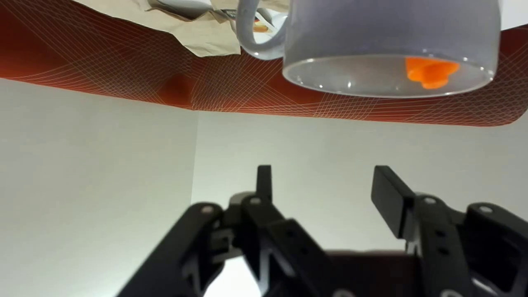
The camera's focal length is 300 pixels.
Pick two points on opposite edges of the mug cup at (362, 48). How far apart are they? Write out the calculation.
Actual span ≈ 12.9 cm
Opposite edges: (243, 48), (498, 48)
Span in pixels = 498 − 243 = 255 px
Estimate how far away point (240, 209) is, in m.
0.123
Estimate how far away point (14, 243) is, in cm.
111.8
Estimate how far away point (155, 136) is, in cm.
152.6
